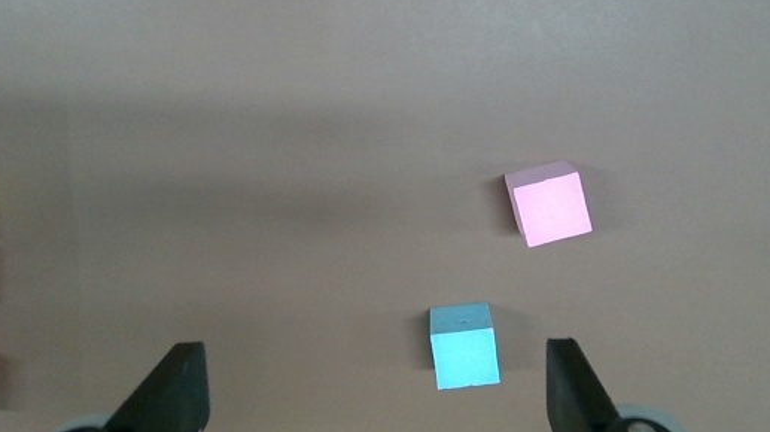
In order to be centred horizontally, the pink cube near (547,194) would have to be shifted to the left.
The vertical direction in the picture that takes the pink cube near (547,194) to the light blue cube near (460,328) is down.
